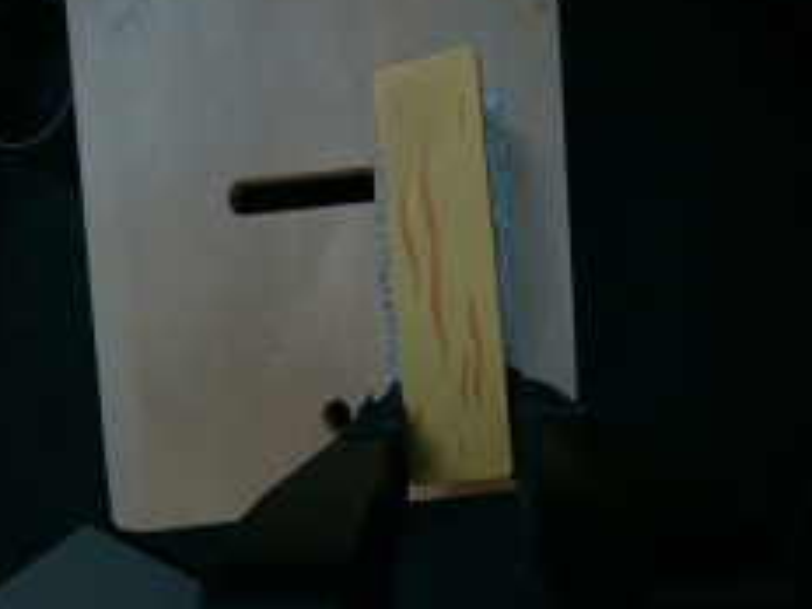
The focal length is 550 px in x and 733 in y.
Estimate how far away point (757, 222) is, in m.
0.294
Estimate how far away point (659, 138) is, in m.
0.292
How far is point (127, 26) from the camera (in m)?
0.162
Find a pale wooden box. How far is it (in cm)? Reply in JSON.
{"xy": [316, 190], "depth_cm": 17.8}
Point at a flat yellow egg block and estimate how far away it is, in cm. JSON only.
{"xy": [446, 260], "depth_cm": 12.3}
